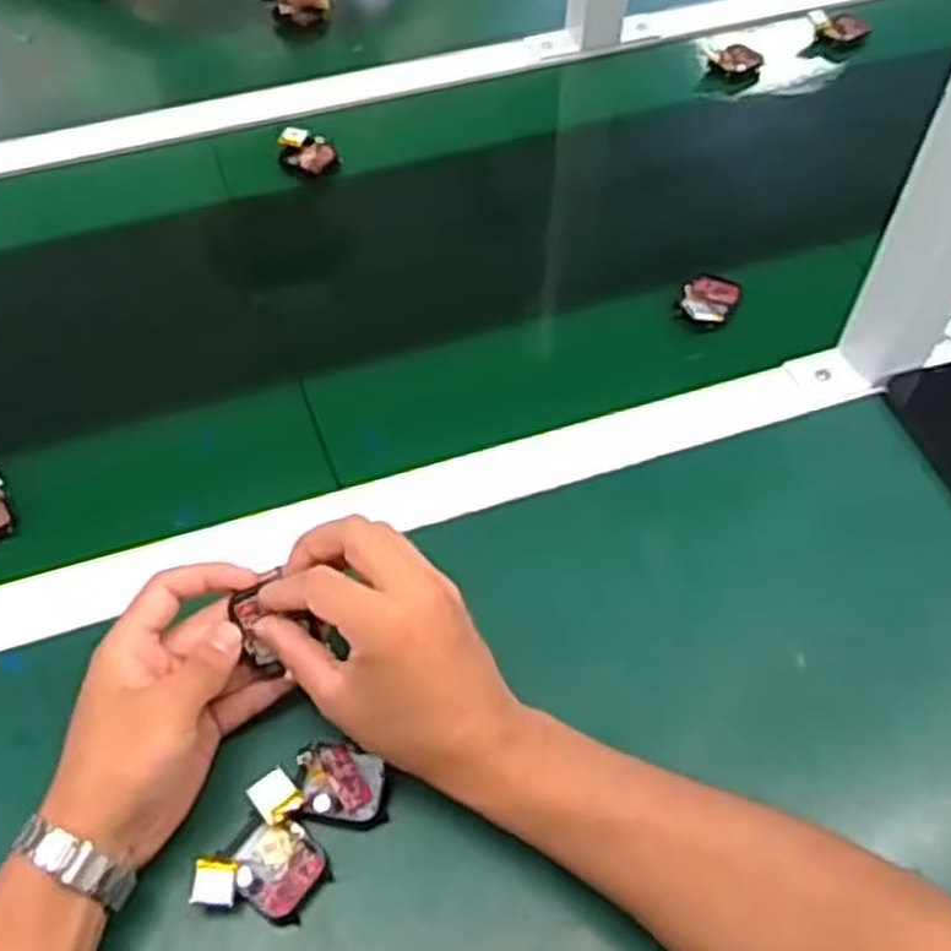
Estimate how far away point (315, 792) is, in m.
0.463
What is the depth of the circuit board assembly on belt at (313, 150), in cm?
79.3
